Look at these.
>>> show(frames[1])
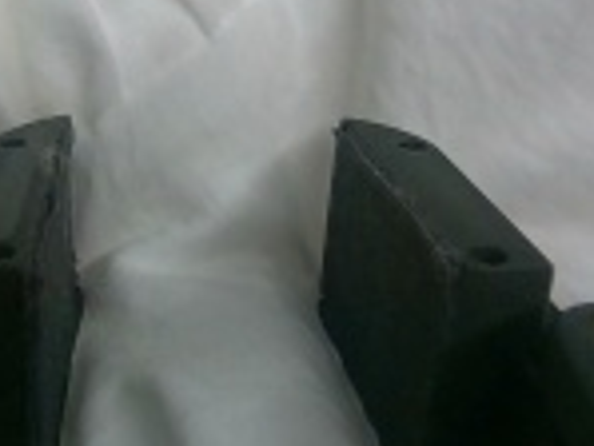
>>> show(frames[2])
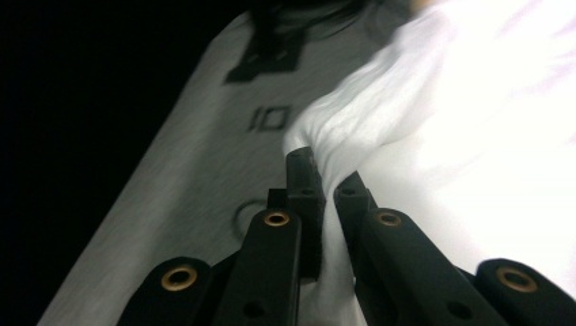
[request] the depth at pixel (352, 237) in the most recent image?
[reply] Roughly 8 centimeters from the viewpoint.
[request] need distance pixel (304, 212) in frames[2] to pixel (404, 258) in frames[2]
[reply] That's roughly 3 centimeters.
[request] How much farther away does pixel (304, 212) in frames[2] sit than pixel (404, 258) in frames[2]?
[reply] About 2 centimeters.
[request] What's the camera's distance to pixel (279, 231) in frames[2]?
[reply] 7 centimeters, roughly.
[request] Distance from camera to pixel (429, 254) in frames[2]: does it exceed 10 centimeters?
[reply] No.
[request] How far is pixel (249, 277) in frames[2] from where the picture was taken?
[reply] I'd say 5 centimeters.
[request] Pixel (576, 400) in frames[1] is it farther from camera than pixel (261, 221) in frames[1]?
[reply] No.
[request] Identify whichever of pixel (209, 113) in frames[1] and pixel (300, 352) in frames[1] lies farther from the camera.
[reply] My answer is pixel (209, 113) in frames[1].
